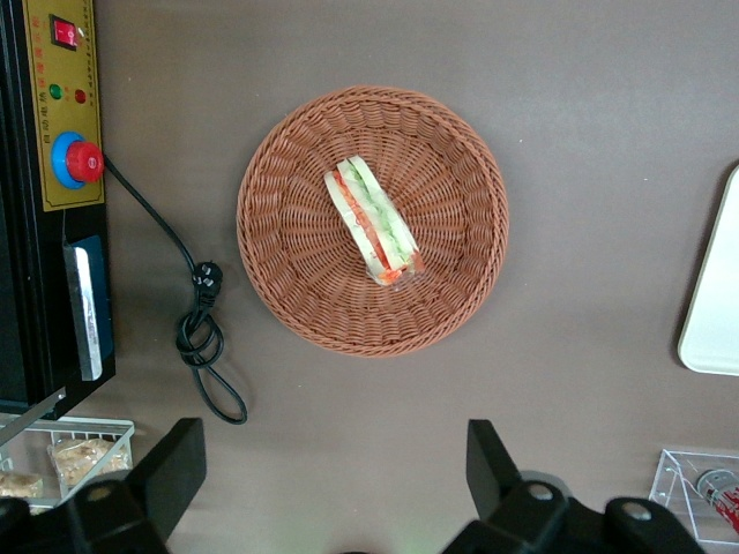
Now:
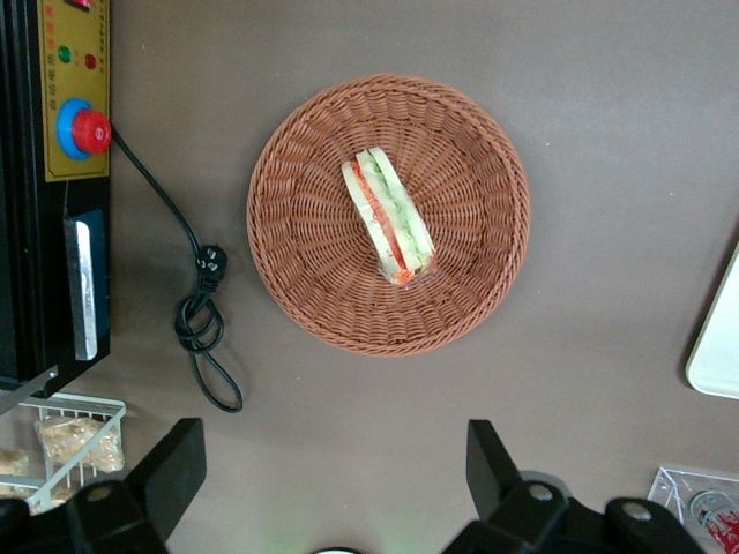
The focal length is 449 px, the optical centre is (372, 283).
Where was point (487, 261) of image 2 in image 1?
[472, 257]
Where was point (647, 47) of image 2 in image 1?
[607, 42]
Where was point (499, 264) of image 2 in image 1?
[483, 259]
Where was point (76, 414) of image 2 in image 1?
[87, 436]
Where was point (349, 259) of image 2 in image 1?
[339, 265]
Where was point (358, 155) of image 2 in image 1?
[339, 164]
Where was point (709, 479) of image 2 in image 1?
[713, 458]
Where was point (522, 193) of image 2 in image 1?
[498, 189]
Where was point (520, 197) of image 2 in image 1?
[497, 193]
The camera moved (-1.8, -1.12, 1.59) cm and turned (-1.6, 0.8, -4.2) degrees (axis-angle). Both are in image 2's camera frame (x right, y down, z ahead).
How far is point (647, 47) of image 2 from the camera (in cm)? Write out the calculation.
In image 1: (607, 42)
Lens distortion: small
With the camera's turn undone = (607, 42) rotated by (1.6, -0.8, 4.2) degrees = (620, 45)
Shift in x = 620 − 647 = -27 px
Pixels from centre = 620 − 372 = 248 px
Depth = (focal length × move right − pixels from centre × move ahead) / shift = (449 × (-1.8) − 248 × 1.59) / (-27) = (-808.2 − 394.32) / (-27) = -1202.52 / (-27) = 44.5 cm
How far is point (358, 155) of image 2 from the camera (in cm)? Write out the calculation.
In image 1: (339, 164)
Lens distortion: small
With the camera's turn undone = (339, 164) rotated by (1.6, -0.8, 4.2) degrees = (342, 148)
Shift in x = 342 − 358 = -16 px
Pixels from centre = 342 − 372 = -30 px
Depth = (focal length × move right − pixels from centre × move ahead) / shift = (449 × (-1.8) − (-30) × 1.59) / (-16) = (-808.2 − (-47.7)) / (-16) = -760.5 / (-16) = 47.5 cm
